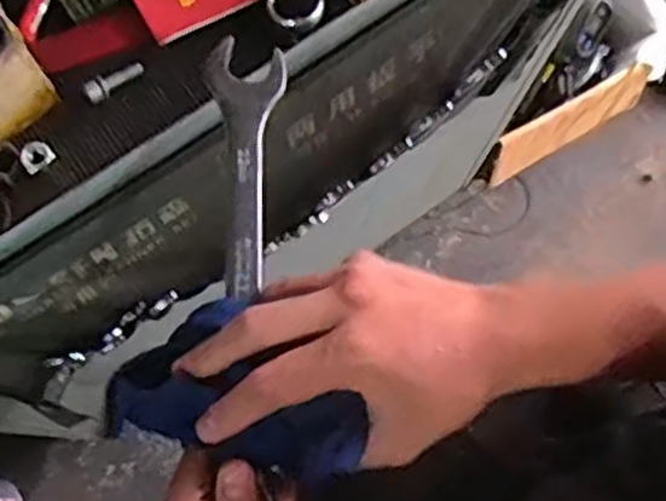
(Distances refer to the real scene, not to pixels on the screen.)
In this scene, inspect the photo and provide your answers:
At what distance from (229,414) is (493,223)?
1.21 metres

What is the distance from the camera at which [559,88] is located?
1376 mm

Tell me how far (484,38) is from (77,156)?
12.03 inches

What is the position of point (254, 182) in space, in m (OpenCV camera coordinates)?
(-0.041, -0.035, 0.425)

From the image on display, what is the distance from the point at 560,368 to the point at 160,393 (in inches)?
7.26

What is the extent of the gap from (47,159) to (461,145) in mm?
675

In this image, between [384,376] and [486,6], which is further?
[486,6]

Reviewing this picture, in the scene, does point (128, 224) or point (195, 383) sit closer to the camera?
point (195, 383)

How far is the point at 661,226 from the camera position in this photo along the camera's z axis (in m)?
1.53

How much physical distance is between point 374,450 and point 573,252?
1222 millimetres

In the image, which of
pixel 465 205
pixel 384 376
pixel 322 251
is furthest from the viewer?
pixel 465 205

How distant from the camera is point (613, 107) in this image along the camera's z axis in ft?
4.70

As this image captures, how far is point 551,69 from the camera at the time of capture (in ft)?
4.45

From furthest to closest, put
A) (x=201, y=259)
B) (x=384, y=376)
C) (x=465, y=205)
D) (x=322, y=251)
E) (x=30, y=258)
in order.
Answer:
(x=465, y=205) > (x=322, y=251) > (x=201, y=259) > (x=30, y=258) > (x=384, y=376)

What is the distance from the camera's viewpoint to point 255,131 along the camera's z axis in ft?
1.42

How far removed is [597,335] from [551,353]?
0.02 m

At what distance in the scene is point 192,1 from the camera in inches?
19.78

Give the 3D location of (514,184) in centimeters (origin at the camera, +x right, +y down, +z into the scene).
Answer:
(33.2, -12.0, 153.0)

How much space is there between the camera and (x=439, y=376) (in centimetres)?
36.9

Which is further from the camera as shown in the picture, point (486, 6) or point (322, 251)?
point (322, 251)

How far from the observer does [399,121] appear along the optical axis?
2.033 feet

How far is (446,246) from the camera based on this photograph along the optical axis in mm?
1506

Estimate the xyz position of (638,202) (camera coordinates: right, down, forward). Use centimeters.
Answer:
(55.9, -8.7, 153.7)
